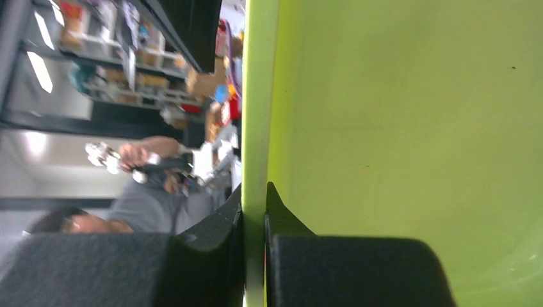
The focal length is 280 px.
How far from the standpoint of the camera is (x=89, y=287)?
0.03 m

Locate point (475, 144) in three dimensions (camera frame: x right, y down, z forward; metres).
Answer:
(0.154, -0.006, 0.204)

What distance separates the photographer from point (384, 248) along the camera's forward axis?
3.5 cm

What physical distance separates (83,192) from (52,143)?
2.237 ft

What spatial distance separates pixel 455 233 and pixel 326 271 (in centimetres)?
23.6

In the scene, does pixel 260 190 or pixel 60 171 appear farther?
pixel 60 171

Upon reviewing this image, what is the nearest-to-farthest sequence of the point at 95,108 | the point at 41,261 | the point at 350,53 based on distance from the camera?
the point at 41,261 < the point at 350,53 < the point at 95,108

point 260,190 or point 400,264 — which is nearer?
point 400,264

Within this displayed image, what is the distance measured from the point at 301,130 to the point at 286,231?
4.48 inches

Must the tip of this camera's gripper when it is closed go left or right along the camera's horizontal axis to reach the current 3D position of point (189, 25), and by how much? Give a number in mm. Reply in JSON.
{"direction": "left", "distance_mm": 57}

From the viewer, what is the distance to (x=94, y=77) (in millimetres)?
2907

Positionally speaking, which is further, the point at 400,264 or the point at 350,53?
the point at 350,53

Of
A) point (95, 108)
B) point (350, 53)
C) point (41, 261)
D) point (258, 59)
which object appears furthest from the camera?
point (95, 108)

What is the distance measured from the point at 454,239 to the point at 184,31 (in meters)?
0.27

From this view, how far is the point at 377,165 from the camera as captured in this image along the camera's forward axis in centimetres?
20.4

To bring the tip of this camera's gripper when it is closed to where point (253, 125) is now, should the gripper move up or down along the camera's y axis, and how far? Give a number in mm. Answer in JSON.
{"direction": "up", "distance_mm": 28}

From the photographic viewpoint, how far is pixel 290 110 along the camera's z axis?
0.596 ft

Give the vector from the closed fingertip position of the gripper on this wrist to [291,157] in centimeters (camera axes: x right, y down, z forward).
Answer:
(2.2, -1.6, 4.2)

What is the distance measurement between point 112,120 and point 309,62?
3576mm

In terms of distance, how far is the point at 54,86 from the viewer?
3.06m

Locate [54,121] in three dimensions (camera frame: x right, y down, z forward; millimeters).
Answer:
(-2413, -338, 3062)

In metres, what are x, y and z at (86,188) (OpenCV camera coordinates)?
(-2.270, 0.455, 3.403)

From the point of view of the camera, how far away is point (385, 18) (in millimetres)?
178

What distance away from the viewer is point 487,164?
20.8 cm

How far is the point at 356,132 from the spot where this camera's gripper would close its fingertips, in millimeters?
89

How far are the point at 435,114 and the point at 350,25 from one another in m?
0.09

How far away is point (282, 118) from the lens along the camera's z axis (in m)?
0.18
